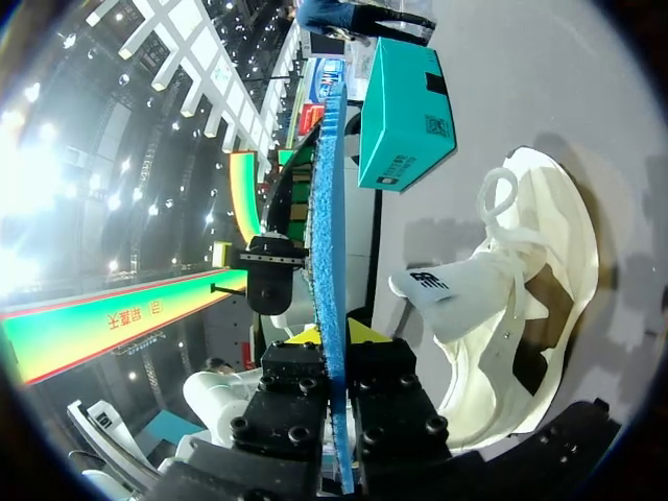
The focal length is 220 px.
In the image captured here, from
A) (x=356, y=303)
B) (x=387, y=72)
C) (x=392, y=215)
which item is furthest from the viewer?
(x=356, y=303)

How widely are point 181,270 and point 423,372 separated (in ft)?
21.365

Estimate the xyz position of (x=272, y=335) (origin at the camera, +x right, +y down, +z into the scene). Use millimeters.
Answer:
(-791, 1182, 2514)

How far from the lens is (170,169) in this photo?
14.144ft

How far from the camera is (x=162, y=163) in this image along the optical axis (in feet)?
13.143

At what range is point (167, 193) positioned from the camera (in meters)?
4.368

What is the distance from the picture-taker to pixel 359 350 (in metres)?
0.080

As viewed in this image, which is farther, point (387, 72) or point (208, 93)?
point (208, 93)

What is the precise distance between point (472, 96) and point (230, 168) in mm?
7249

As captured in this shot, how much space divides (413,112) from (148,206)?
5875 mm

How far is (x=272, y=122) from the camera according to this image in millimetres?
6789

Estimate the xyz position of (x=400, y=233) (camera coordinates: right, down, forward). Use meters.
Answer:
(0.202, -0.025, 0.677)

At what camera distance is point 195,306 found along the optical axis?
16.713 feet

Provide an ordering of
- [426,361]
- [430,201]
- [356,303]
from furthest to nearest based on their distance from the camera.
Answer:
[356,303]
[430,201]
[426,361]

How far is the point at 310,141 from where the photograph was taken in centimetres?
260.6

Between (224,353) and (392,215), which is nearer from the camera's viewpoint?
(392,215)

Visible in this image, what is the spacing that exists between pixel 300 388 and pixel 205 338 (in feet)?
24.942

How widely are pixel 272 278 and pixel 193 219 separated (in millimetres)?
6524

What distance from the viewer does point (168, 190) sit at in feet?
14.404

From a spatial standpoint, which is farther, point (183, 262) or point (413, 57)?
point (183, 262)

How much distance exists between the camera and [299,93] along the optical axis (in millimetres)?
6769

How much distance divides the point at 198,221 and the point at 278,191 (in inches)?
177.39

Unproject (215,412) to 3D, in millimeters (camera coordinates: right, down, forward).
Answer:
(-249, 354, 301)
